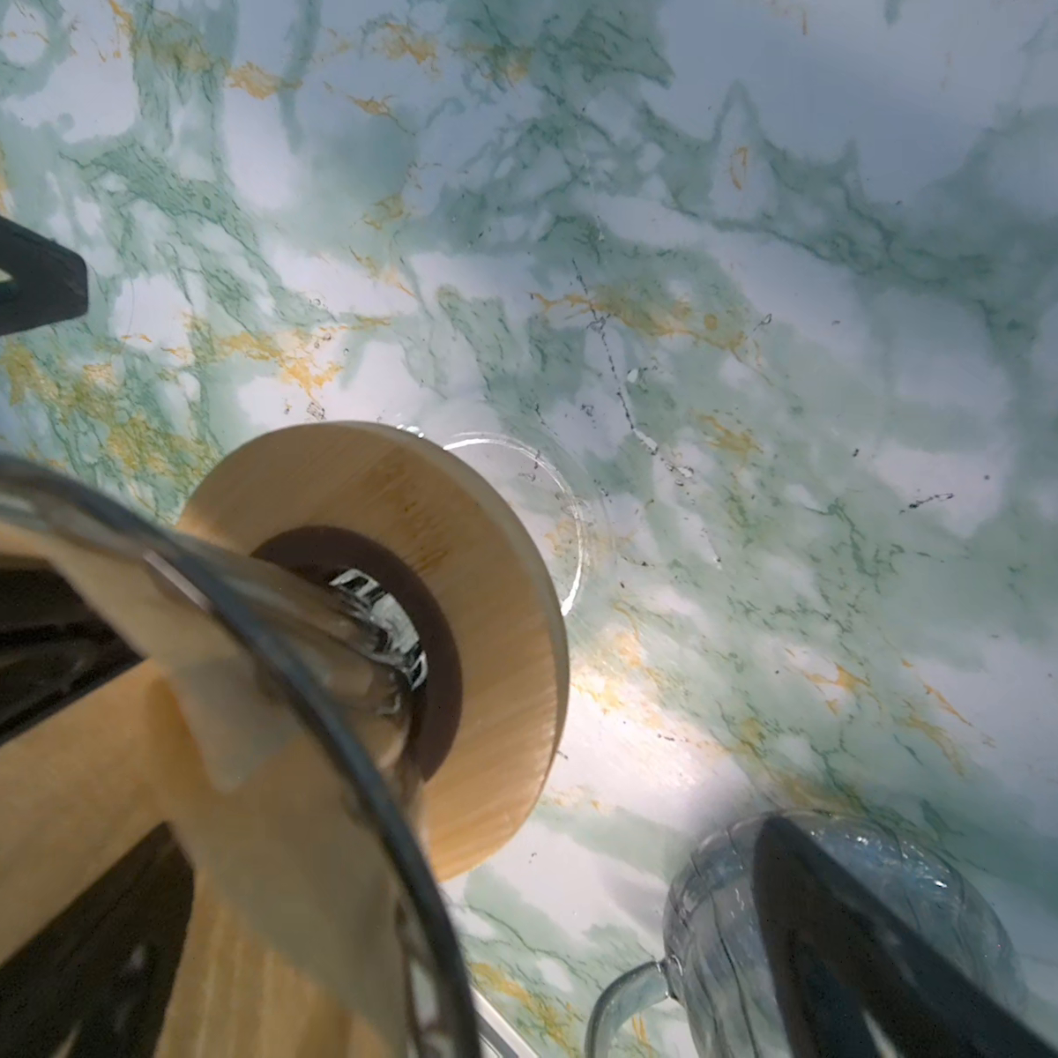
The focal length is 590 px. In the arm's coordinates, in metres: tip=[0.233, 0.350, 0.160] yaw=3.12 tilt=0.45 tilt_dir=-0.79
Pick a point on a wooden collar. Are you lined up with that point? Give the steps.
Wooden collar: at (499, 641)
Spot straight below the gripper: (509, 758)
Offset right in the image ~ -0.003 m
Offset up in the image ~ 0.024 m
Image right, in the arm's axes = (cos(yaw), sin(yaw)) = (cos(3.12), sin(3.12)) = (-1.000, 0.022)
Image up, in the arm's axes = (-sin(yaw), cos(yaw)) = (-0.022, -1.000)
Move = offset right * image right + offset up * image up = -0.003 * (-1.000, 0.022) + 0.024 * (-0.022, -1.000) = (0.002, -0.024) m
New position = tip + move = (0.233, 0.350) + (0.002, -0.024) = (0.235, 0.326) m
Length of the move = sqrt(0.002**2 + (-0.024)**2) = 0.024 m
Lined up (within 0.02 m)? 0.024 >= 0.02, so no
